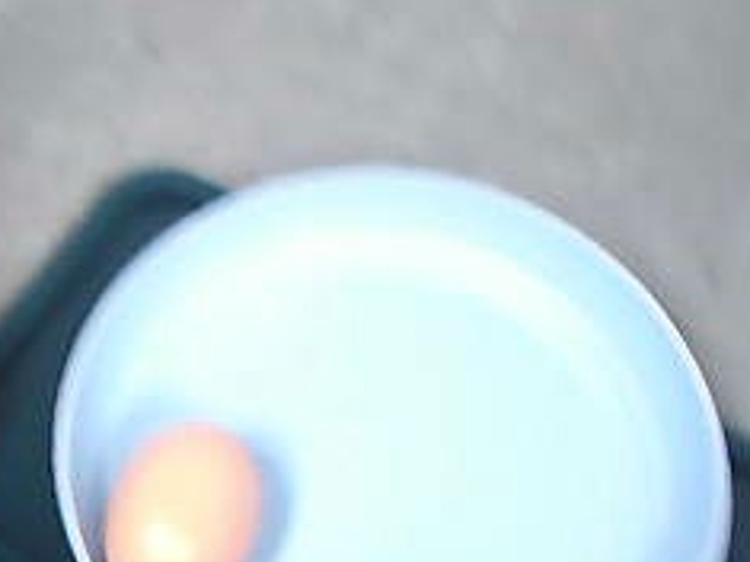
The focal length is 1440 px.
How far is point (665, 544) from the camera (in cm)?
42.8
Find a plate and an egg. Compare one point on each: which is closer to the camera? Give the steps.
Plate: pixel (473, 413), depth ≈ 46.4 cm
Egg: pixel (183, 502), depth ≈ 41.0 cm
Depths: 41.0 < 46.4
Closer to the camera: egg
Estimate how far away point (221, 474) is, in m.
0.416
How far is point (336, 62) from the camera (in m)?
0.566
